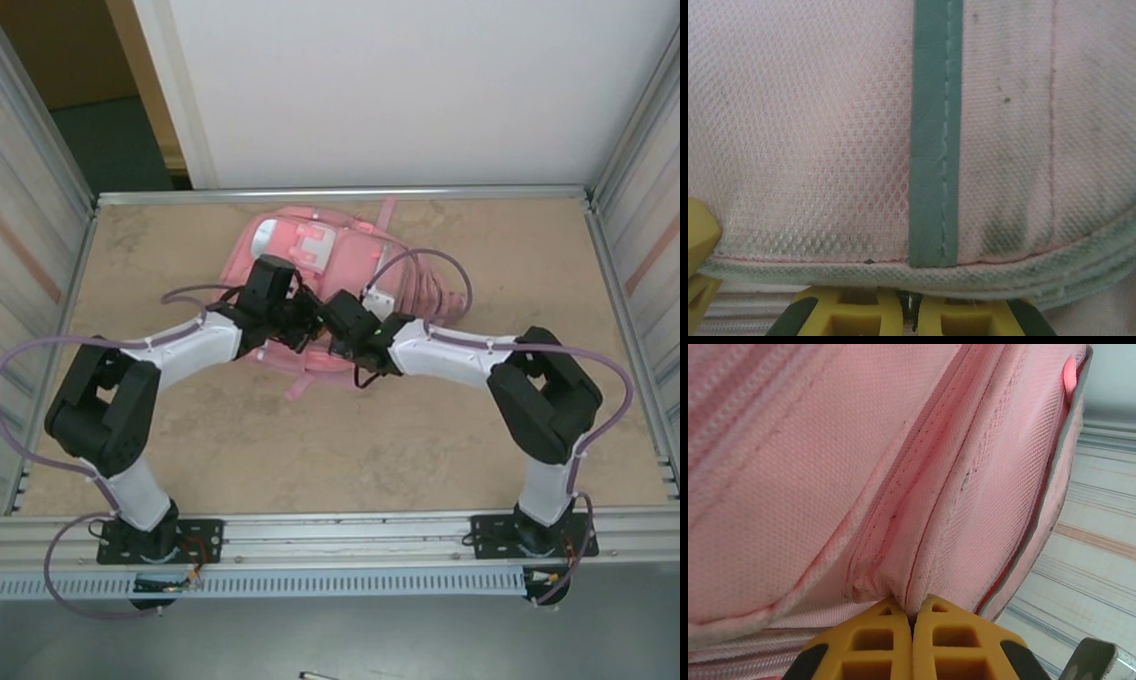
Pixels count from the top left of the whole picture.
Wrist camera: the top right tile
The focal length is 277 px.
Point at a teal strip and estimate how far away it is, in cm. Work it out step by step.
Position in the image: (934, 140)
Edges: (910, 132), (959, 134)
Span in pixels = √((959 - 910)² + (134 - 132)²) = 49 px
Physical span ≈ 1.1 cm
Distance = focal length × physical span / span in pixels = 277 × 1.1 / 49 = 6.2 cm
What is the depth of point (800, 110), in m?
0.070
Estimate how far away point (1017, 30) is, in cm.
6.3
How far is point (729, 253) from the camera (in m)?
0.067
